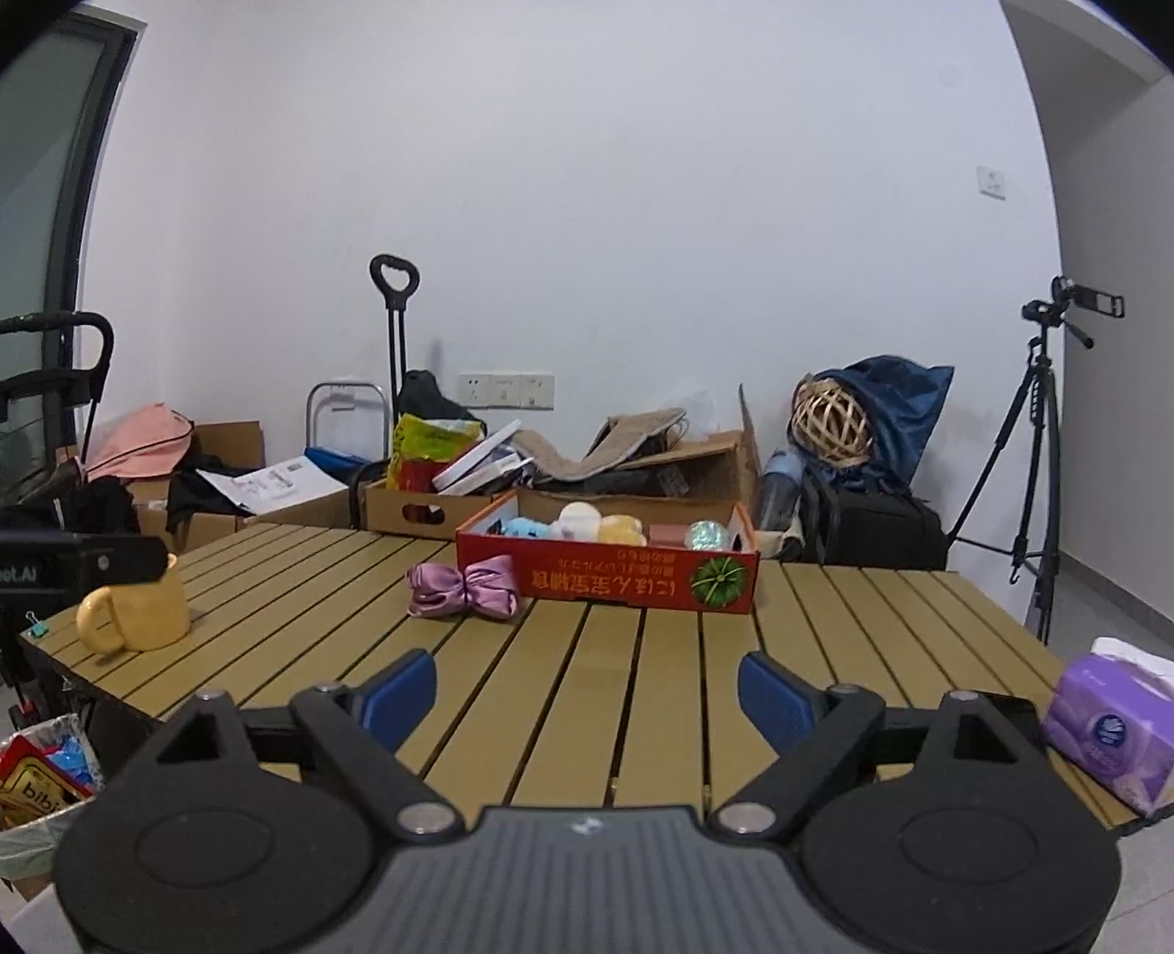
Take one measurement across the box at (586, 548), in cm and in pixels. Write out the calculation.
Physical span: about 32.2 cm
Edge pixels: (456, 542), (759, 558)
Span in the image = sqrt((759 - 456)^2 + (558 - 542)^2) = 303 px
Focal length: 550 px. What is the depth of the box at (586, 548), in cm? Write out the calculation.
Distance from the camera = focal length * physical span / span in the image = 550 * 32.2 / 303 = 58.4 cm
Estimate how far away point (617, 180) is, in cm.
114.9
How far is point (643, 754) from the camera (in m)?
0.34
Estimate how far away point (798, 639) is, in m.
0.51
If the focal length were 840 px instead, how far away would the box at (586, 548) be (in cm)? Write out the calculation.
Distance from the camera = focal length * physical span / span in the image = 840 * 32.2 / 303 = 89.3 cm
